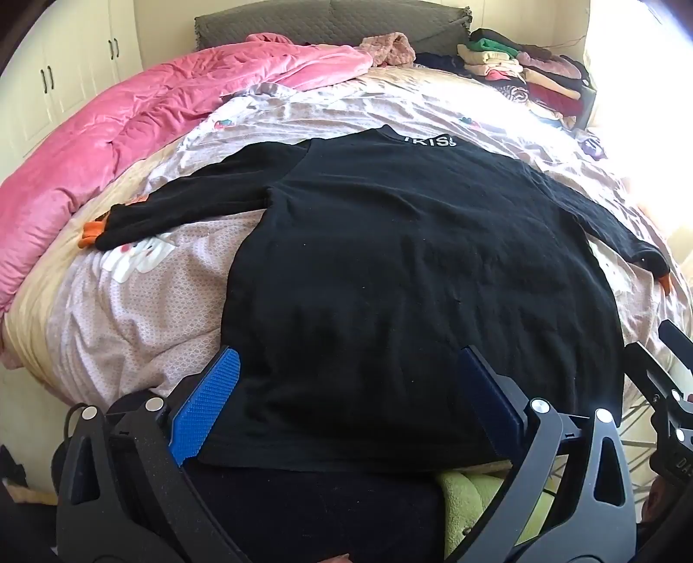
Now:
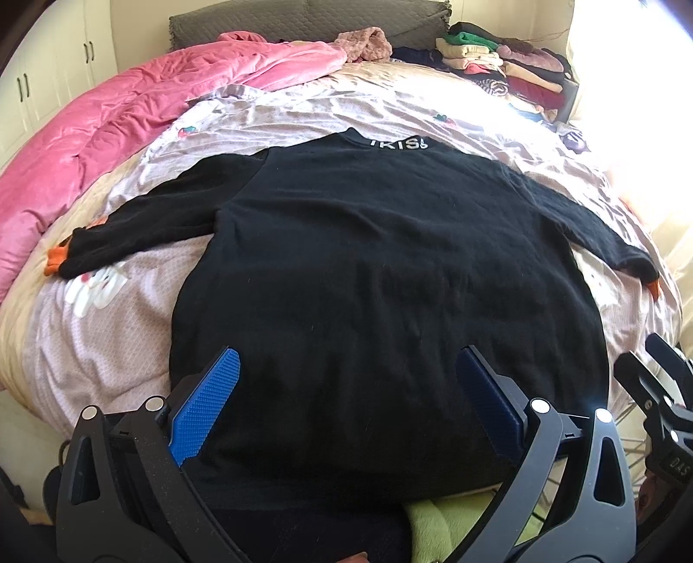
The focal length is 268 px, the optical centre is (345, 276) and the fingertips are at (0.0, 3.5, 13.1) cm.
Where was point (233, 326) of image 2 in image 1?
[289, 285]
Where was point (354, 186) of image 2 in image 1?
[394, 175]
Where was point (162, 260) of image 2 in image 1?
[213, 229]
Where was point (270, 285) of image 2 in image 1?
[323, 251]
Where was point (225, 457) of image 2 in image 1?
[275, 410]
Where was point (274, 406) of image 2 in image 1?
[328, 359]
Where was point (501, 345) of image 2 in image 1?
[528, 315]
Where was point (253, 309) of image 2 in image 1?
[308, 271]
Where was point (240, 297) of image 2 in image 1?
[296, 260]
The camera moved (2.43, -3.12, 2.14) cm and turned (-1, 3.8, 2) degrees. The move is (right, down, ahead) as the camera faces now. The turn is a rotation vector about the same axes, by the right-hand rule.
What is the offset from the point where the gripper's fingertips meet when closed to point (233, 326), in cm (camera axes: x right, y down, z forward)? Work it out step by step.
In image 1: (289, 285)
Lens distortion: too large to triangulate
Depth: about 17.5 cm
Right of the camera: about -8.0 cm
Down from the camera: about 3.5 cm
Offset = (right, down, depth) - fingertips = (-8.0, 3.5, 17.5) - (0.0, 3.5, 13.1) = (-8.0, 0.0, 4.4) cm
Between the fingers? no
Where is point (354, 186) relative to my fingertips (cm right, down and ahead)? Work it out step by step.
In image 1: (394, 175)
Lens distortion: too large to triangulate
Depth: about 29.6 cm
Right of the camera: about 1.0 cm
Down from the camera: about -10.3 cm
Offset = (right, down, depth) - fingertips = (1.0, -10.3, 29.6) - (0.0, 3.5, 13.1) = (1.0, -13.8, 16.5) cm
Between the fingers? no
